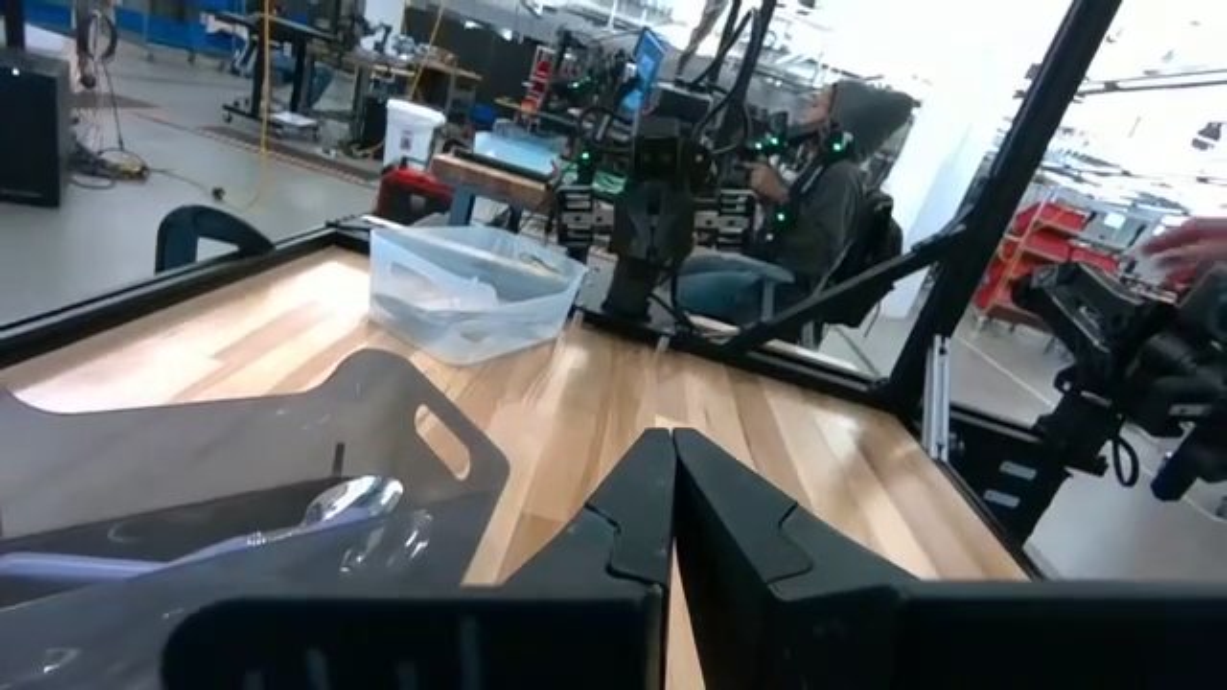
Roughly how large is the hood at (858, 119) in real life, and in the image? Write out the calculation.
True size ≈ 21.0 cm
Endpoints: (830, 112), (898, 130)
Size in pixels = √((898 − 830)² + (130 − 112)²) = 70 px
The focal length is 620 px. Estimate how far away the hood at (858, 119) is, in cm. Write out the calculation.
Depth = focal length × true size ÷ size in pixels = 620 × 21.0 ÷ 70 = 186.0 cm
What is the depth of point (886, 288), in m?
0.74
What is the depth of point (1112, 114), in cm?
463.2
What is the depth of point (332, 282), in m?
0.65
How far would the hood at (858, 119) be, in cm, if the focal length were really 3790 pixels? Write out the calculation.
Depth = focal length × true size ÷ size in pixels = 3790 × 21.0 ÷ 70 = 1137.0 cm
